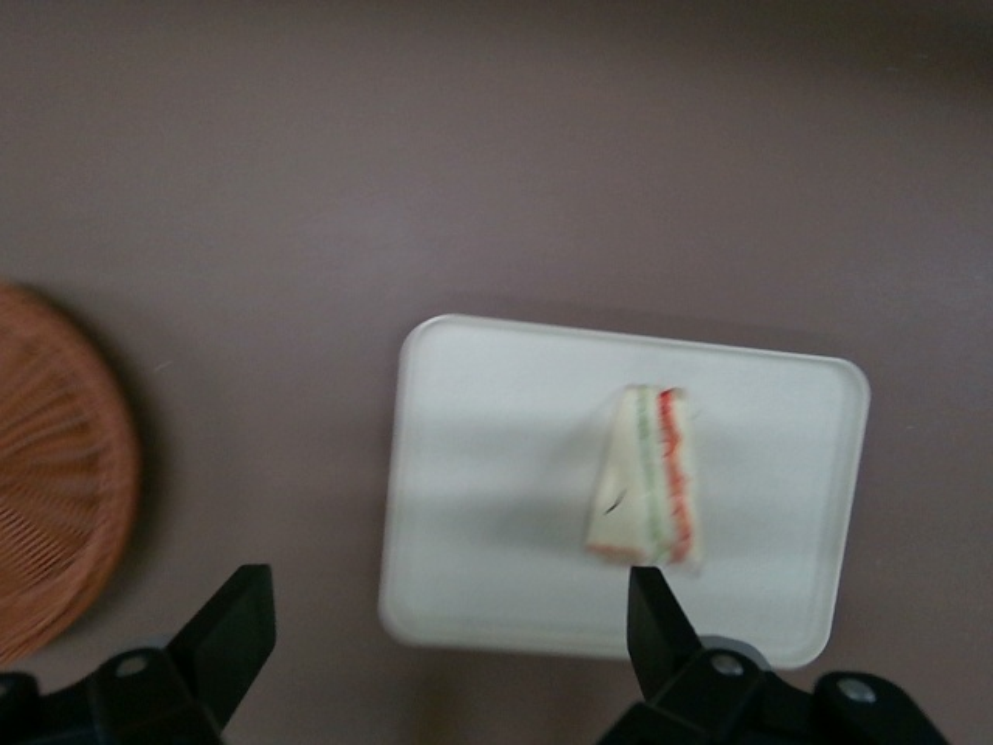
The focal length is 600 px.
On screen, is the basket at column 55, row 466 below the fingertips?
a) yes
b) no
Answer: b)
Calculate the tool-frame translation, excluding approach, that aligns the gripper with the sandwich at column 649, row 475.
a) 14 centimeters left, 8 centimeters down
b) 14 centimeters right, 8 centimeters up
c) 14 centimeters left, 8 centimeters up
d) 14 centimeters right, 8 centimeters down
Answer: d)
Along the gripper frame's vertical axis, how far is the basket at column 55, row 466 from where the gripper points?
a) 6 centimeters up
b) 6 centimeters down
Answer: b)
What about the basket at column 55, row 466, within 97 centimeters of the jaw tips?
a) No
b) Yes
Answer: b)
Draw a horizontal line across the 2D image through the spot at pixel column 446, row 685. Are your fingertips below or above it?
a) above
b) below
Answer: a)
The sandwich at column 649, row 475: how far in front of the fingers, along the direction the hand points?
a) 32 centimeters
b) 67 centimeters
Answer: a)
